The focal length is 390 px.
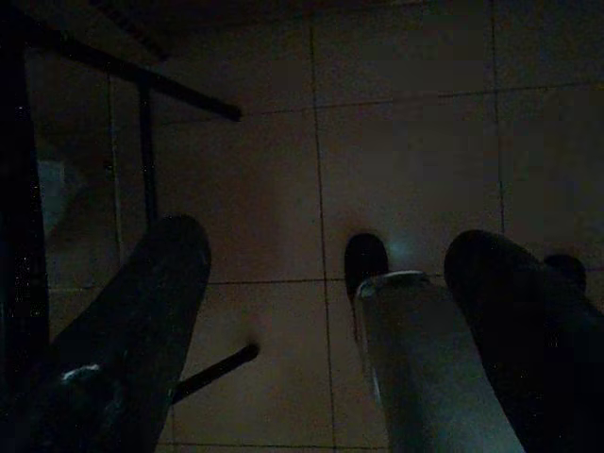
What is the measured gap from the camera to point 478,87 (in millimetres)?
614

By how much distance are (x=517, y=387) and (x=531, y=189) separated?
632 millimetres

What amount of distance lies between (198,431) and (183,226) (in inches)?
28.18

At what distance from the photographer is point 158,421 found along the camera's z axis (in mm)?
72

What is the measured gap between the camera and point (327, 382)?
65.6 centimetres

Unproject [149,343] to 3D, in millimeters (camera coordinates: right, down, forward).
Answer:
(-26, 20, 64)

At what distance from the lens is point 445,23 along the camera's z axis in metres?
0.62

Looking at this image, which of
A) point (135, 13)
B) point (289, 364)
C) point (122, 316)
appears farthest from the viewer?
point (289, 364)

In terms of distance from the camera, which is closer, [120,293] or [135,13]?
[120,293]

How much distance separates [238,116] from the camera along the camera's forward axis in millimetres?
659

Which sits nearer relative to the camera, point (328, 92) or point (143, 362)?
point (143, 362)

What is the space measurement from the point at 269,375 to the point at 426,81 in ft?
1.83

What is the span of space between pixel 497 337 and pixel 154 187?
0.51 m

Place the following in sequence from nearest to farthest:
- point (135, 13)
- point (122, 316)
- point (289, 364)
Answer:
point (122, 316) < point (135, 13) < point (289, 364)

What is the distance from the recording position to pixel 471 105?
0.62 metres

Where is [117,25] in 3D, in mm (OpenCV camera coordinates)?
(-281, -299, 574)

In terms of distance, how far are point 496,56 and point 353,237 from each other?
1.207 ft

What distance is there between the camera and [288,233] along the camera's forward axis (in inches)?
25.94

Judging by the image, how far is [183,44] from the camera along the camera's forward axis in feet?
2.19

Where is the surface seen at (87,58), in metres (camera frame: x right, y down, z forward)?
(-0.226, -0.174, 0.398)

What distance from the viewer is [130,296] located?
0.214 ft

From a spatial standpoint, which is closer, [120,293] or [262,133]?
[120,293]

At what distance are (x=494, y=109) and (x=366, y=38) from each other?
0.778ft
